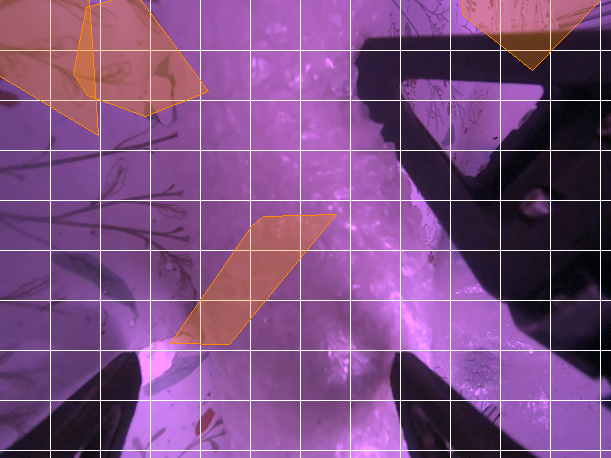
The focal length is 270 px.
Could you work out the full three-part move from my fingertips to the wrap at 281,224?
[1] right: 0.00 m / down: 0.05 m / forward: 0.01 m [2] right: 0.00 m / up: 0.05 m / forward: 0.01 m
2

